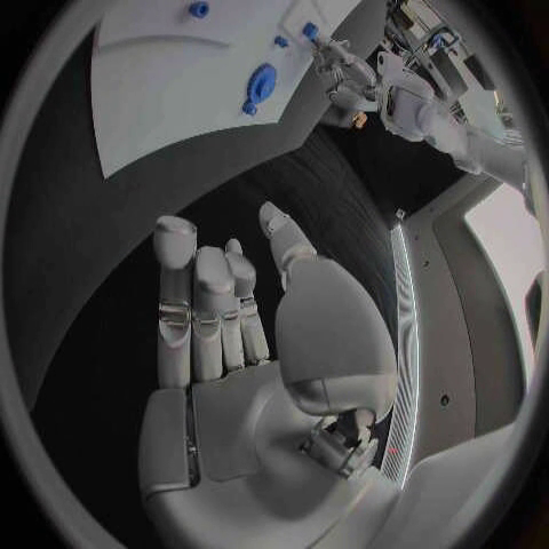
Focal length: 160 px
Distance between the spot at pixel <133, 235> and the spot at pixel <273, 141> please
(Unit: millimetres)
Around 450 mm.

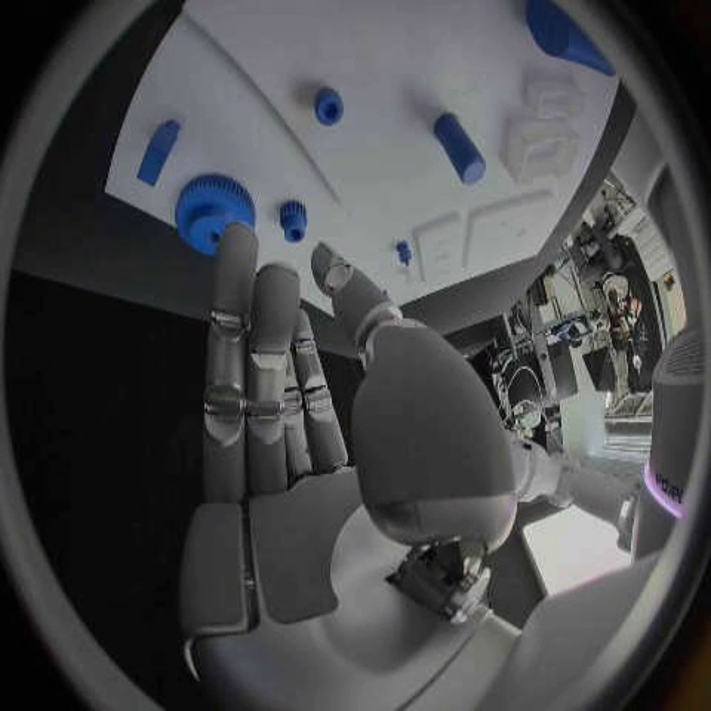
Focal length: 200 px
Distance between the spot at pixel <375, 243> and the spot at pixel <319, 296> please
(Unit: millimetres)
Around 106 mm.

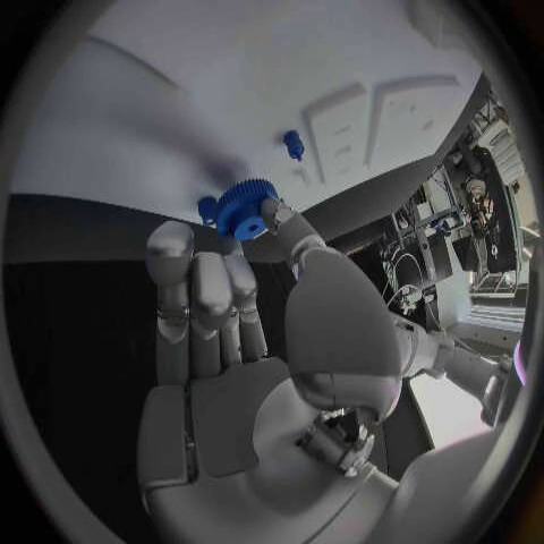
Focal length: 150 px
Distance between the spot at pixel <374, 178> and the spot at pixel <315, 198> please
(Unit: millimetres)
Around 116 mm.

